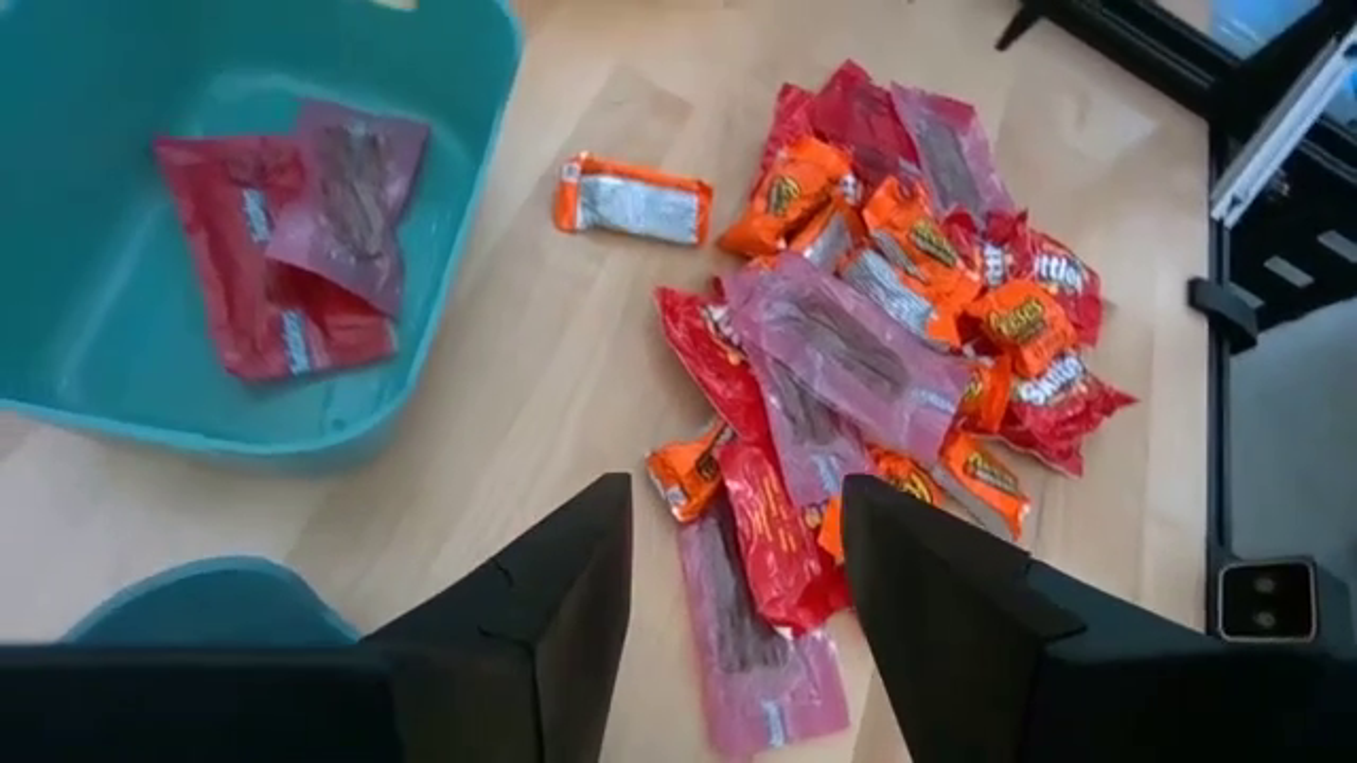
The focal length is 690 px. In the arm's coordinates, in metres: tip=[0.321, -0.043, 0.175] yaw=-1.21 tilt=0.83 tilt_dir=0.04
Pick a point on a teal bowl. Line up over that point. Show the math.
Teal bowl: at (130, 71)
Spot straight below the gripper: (556, 622)
Offset right in the picture ≈ -0.180 m
Offset up in the picture ≈ 0.185 m
Picture right, in the arm's axes = (cos(yaw), sin(yaw)) = (cos(-1.21), sin(-1.21)) = (0.353, -0.936)
Picture up, in the arm's axes = (-sin(yaw), cos(yaw)) = (0.936, 0.353)
Move = offset right × picture right + offset up × picture up = -0.180 × (0.353, -0.936) + 0.185 × (0.936, 0.353) = (0.110, 0.234) m
New position = tip + move = (0.321, -0.043) + (0.110, 0.234) = (0.431, 0.191) m
Length of the move = √(0.110² + 0.234²) = 0.259 m
Lined up already (within 0.02 m)? 0.259 ≥ 0.02, so no
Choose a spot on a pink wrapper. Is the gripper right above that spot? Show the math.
Pink wrapper: at (893, 384)
Spot straight below the gripper: (556, 622)
Offset right in the picture ≈ 0.144 m
Offset up in the picture ≈ 0.107 m
Picture right, in the arm's axes = (cos(yaw), sin(yaw)) = (cos(-1.21), sin(-1.21)) = (0.353, -0.936)
Picture up, in the arm's axes = (-sin(yaw), cos(yaw)) = (0.936, 0.353)
Move = offset right × picture right + offset up × picture up = 0.144 × (0.353, -0.936) + 0.107 × (0.936, 0.353) = (0.151, -0.097) m
New position = tip + move = (0.321, -0.043) + (0.151, -0.097) = (0.472, -0.140) m
Length of the move = √(0.151² + (-0.097)²) = 0.179 m
Lined up (within 0.02 m)? 0.179 ≥ 0.02, so no
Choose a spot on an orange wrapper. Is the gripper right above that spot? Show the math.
Orange wrapper: at (632, 200)
Spot straight below the gripper: (556, 622)
Offset right in the picture ≈ 0.018 m
Offset up in the picture ≈ 0.193 m
Picture right, in the arm's axes = (cos(yaw), sin(yaw)) = (cos(-1.21), sin(-1.21)) = (0.353, -0.936)
Picture up, in the arm's axes = (-sin(yaw), cos(yaw)) = (0.936, 0.353)
Move = offset right × picture right + offset up × picture up = 0.018 × (0.353, -0.936) + 0.193 × (0.936, 0.353) = (0.187, 0.051) m
New position = tip + move = (0.321, -0.043) + (0.187, 0.051) = (0.508, 0.008) m
Length of the move = √(0.187² + 0.051²) = 0.194 m
Lined up (within 0.02 m)? 0.194 ≥ 0.02, so no
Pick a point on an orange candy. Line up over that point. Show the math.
Orange candy: at (1025, 325)
Spot straight below the gripper: (556, 622)
Offset right in the picture ≈ 0.234 m
Offset up in the picture ≈ 0.155 m
Picture right, in the arm's axes = (cos(yaw), sin(yaw)) = (cos(-1.21), sin(-1.21)) = (0.353, -0.936)
Picture up, in the arm's axes = (-sin(yaw), cos(yaw)) = (0.936, 0.353)
Move = offset right × picture right + offset up × picture up = 0.234 × (0.353, -0.936) + 0.155 × (0.936, 0.353) = (0.228, -0.164) m
New position = tip + move = (0.321, -0.043) + (0.228, -0.164) = (0.549, -0.207) m
Length of the move = √(0.228² + (-0.164)²) = 0.281 m
Lined up already (within 0.02 m)? 0.281 ≥ 0.02, so no
